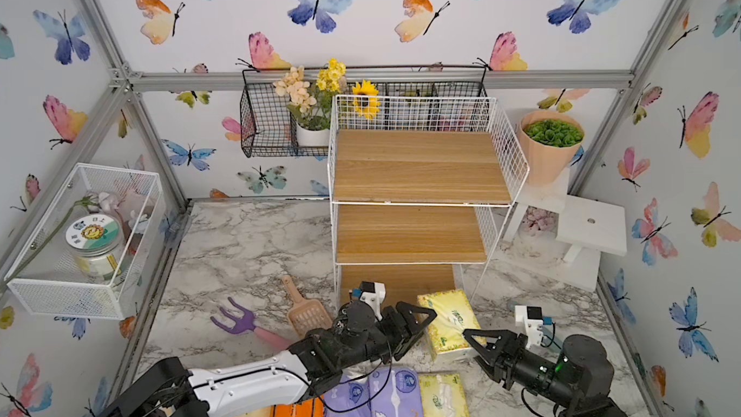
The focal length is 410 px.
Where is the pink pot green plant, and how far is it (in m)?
(549, 143), 0.851 m
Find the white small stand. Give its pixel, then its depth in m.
(588, 229), 0.954 m
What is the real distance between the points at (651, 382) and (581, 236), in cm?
36.9
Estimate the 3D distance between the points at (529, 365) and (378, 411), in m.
0.30
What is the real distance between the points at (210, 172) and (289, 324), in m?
0.53
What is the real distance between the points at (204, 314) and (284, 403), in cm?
49.8
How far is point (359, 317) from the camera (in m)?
0.62
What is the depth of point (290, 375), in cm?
56.7
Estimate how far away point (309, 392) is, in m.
0.60
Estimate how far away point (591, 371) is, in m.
0.56
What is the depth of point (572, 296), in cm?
102.4
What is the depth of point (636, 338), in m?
0.99
